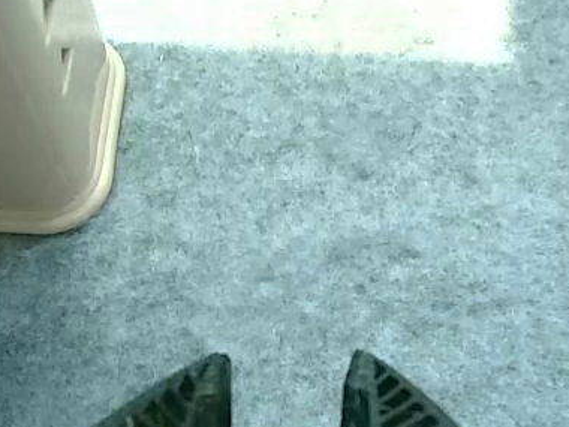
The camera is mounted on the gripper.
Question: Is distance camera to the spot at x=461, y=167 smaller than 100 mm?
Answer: No.

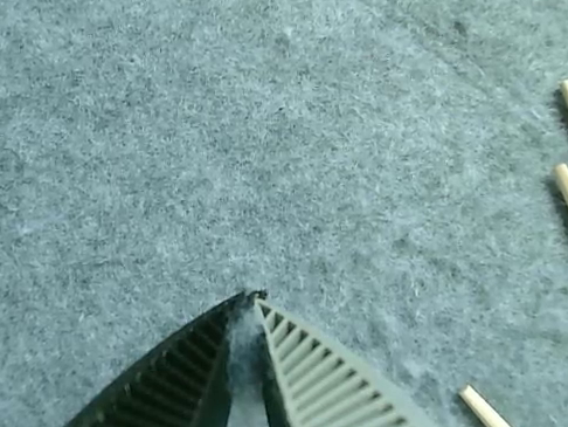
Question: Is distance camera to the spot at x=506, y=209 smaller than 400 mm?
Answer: Yes.

